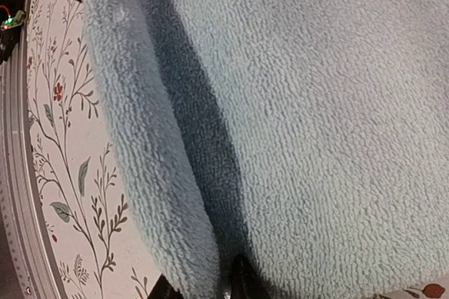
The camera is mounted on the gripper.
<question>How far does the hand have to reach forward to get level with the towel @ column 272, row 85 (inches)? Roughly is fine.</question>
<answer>Roughly 1 inch.</answer>
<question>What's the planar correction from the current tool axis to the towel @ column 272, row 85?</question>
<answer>You'd move 24 mm right and 64 mm up.</answer>
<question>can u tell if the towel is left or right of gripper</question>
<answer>Right.</answer>
